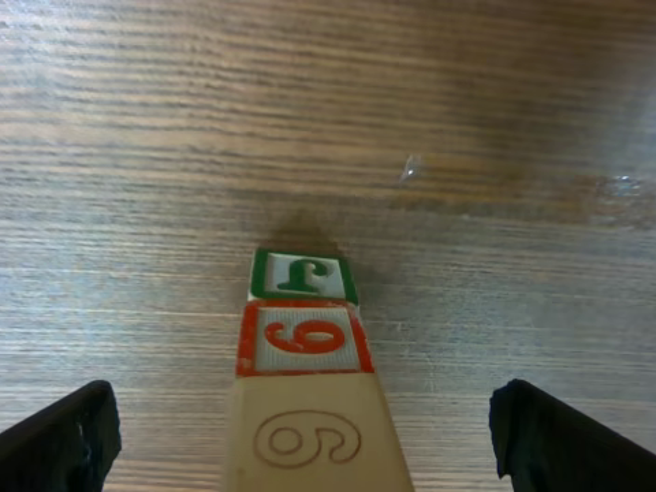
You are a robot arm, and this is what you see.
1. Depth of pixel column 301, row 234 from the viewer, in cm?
Looks like 14.0 centimeters.
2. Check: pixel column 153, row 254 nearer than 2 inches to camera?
No
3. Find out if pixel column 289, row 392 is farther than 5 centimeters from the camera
Yes
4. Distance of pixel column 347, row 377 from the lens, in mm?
88 millimeters from the camera.
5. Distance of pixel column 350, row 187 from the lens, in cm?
About 13.5 centimeters.
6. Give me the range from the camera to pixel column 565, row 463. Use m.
Maybe 0.075 meters.
